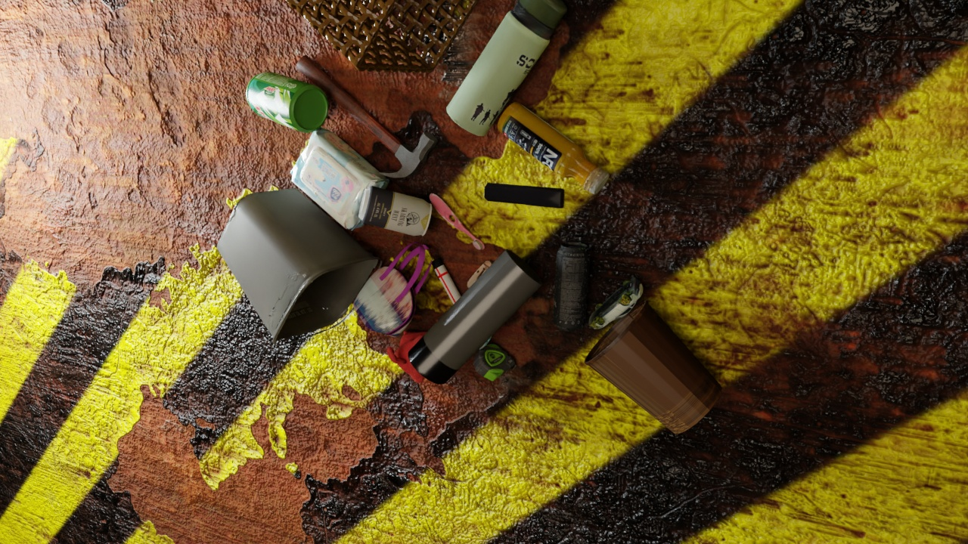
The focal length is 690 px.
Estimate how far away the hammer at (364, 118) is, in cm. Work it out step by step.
Edges: (295, 65), (430, 150)
Real size across the line of sight ≈ 27.9 cm
Apparent size = sqrt((430 - 295)^2 + (150 - 65)^2) = 160 px
Distance from the camera = focal length * real size / apparent size = 690 * 27.9 / 160 = 120.3 cm
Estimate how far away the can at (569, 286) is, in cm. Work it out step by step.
Edges: (573, 242), (569, 330)
Real size across the line of sight ≈ 14.0 cm
Apparent size = sqrt((573 - 569)^2 + (330 - 242)^2) = 88 px
Distance from the camera = focal length * real size / apparent size = 690 * 14.0 / 88 = 109.8 cm
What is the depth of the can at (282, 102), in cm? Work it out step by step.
Edges: (246, 88), (327, 115)
Real size across the line of sight ≈ 15.2 cm
Apparent size = sqrt((327 - 246)^2 + (115 - 88)^2) = 85 px
Distance from the camera = focal length * real size / apparent size = 690 * 15.2 / 85 = 123.4 cm
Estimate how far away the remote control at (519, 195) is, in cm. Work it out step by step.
Edges: (484, 191), (564, 198)
Real size across the line of sight ≈ 12.9 cm
Apparent size = sqrt((564 - 484)^2 + (198 - 191)^2) = 80 px
Distance from the camera = focal length * real size / apparent size = 690 * 12.9 / 80 = 111.3 cm
